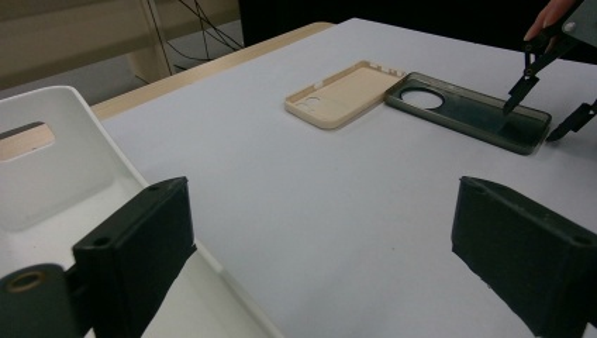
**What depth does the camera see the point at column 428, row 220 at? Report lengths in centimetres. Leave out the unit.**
24

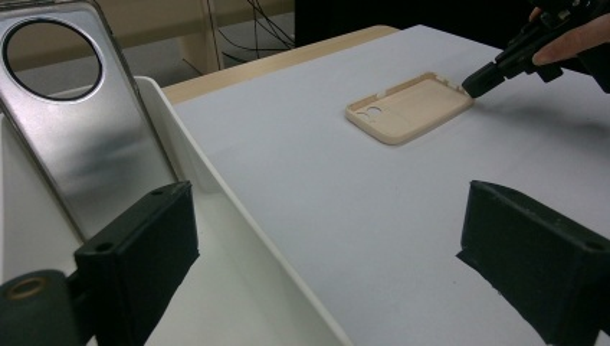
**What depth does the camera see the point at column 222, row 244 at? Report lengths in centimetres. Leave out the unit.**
23

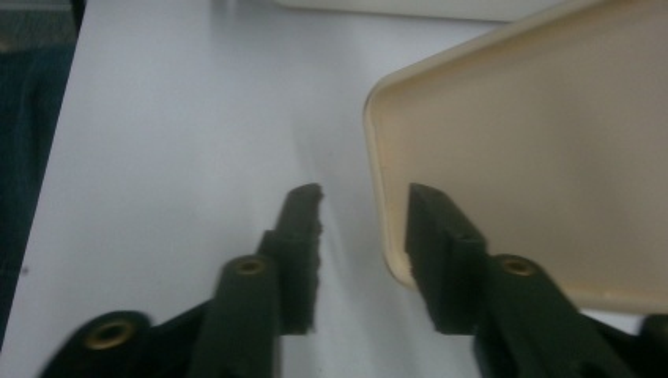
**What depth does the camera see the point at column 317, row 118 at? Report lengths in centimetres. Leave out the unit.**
21

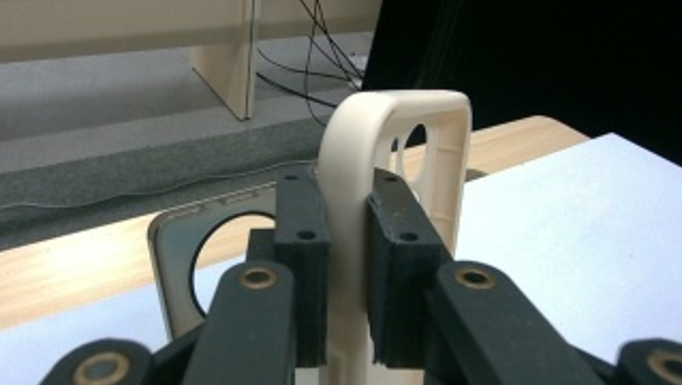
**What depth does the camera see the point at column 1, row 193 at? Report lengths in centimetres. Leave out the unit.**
129

